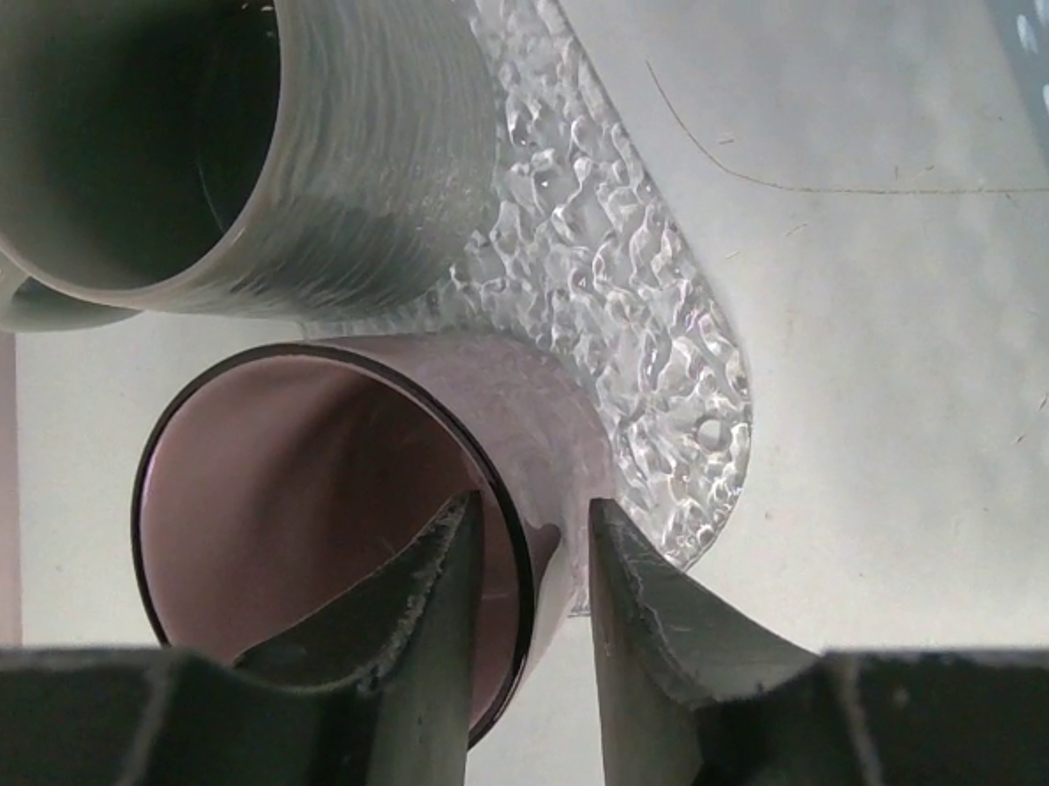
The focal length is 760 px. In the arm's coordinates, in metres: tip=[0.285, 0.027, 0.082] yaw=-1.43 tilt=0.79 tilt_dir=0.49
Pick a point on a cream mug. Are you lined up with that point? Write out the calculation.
Cream mug: at (221, 155)
Spot straight below the gripper: (533, 519)
Gap right in the image ≈ -0.121 m
Gap up in the image ≈ 0.089 m
Image right, in the arm's axes = (cos(yaw), sin(yaw)) = (cos(-1.43), sin(-1.43)) = (0.140, -0.990)
Image up, in the arm's axes = (-sin(yaw), cos(yaw)) = (0.990, 0.140)
Move = gap right × image right + gap up × image up = -0.121 × (0.140, -0.990) + 0.089 × (0.990, 0.140) = (0.071, 0.132) m
New position = tip + move = (0.285, 0.027) + (0.071, 0.132) = (0.356, 0.159) m
Distance to move = √(0.071² + 0.132²) = 0.150 m
Lined up (within 0.02 m)? 0.150 ≥ 0.02, so no
